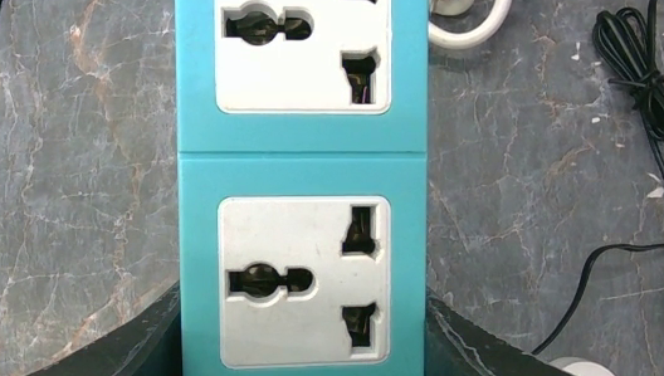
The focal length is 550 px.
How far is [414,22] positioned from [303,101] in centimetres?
2.7

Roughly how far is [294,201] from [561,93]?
198mm

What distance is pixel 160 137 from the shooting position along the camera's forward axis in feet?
0.858

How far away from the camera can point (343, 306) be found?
0.107 meters

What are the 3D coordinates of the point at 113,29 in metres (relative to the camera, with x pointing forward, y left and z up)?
(0.273, 0.110, 0.079)

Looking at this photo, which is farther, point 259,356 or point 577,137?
point 577,137

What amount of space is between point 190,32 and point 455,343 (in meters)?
0.074

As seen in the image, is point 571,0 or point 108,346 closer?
point 108,346

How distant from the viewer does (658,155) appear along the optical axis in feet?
0.813

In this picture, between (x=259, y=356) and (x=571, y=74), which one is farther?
(x=571, y=74)

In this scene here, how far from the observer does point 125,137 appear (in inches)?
10.32

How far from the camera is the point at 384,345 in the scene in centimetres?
10.7

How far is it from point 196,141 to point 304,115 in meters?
0.021

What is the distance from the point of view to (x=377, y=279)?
10.7 cm

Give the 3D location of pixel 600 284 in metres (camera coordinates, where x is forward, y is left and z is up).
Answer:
(0.244, -0.119, -0.043)

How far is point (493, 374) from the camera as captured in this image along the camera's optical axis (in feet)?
0.262

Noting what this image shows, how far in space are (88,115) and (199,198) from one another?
0.192 metres

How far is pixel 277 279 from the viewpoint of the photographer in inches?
4.18

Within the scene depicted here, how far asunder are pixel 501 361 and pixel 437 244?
6.49 inches

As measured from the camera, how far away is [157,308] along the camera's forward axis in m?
0.112

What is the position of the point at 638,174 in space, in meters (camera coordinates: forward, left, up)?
(0.252, -0.138, 0.006)
